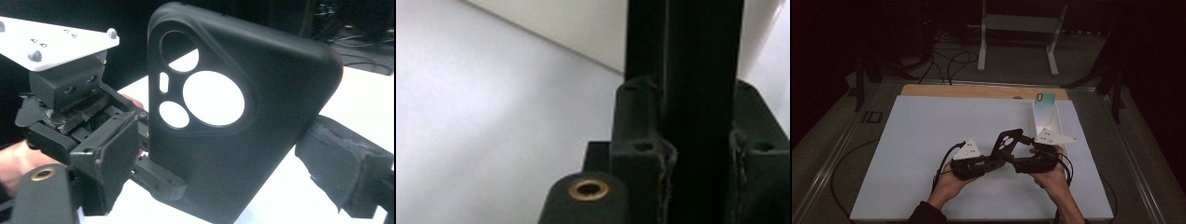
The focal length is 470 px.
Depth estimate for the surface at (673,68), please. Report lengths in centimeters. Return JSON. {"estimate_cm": 7.6}
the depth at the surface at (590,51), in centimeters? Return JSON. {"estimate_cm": 30.9}
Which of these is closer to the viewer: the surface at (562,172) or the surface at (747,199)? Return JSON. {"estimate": "surface at (747,199)"}
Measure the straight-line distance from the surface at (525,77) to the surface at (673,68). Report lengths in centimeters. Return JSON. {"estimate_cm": 23.4}
